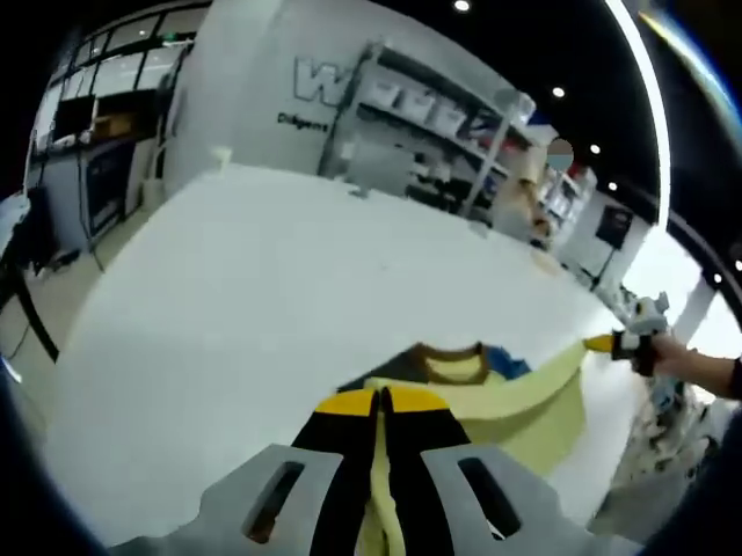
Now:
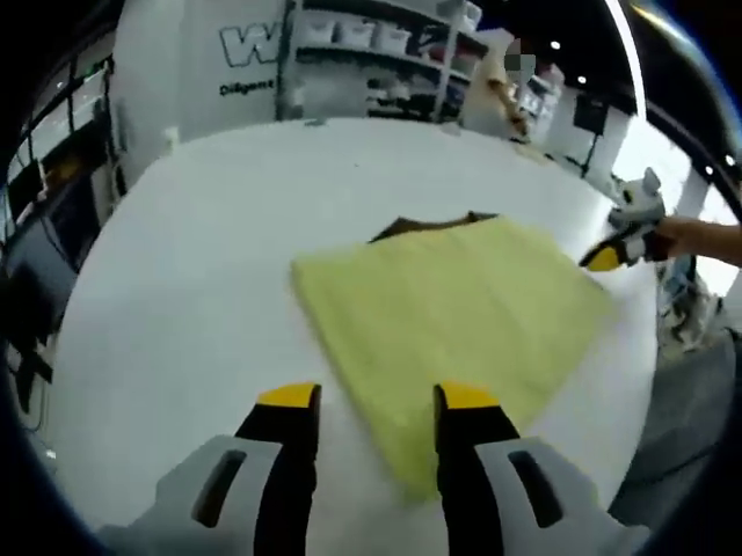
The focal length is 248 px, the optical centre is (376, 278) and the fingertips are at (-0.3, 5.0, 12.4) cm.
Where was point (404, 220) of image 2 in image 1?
[422, 345]
